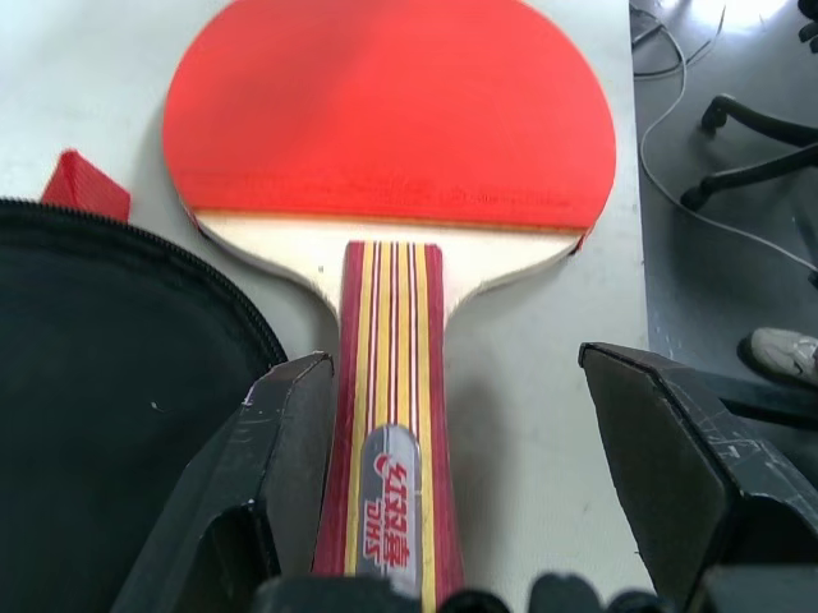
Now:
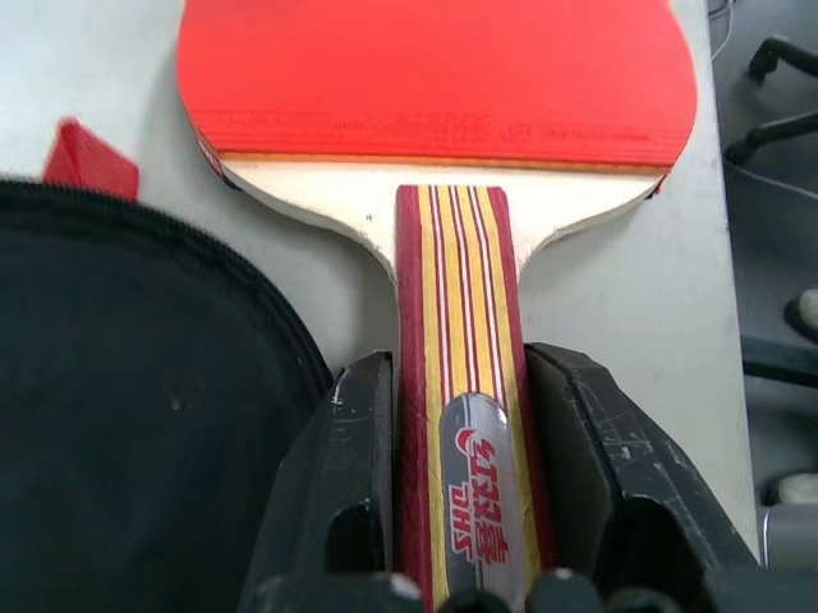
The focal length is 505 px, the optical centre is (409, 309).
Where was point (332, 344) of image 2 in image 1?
hidden
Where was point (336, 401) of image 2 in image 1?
on the gripper
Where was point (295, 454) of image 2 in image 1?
on the gripper
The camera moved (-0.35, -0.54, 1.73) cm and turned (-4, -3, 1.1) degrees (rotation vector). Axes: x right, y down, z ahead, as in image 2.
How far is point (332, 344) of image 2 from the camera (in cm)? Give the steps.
Match in image 1: hidden, so can't triangulate
Depth ≈ 12.7 cm
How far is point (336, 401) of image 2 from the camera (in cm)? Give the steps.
Match in image 1: it moves with the camera, so can't triangulate
Depth ≈ 7.7 cm
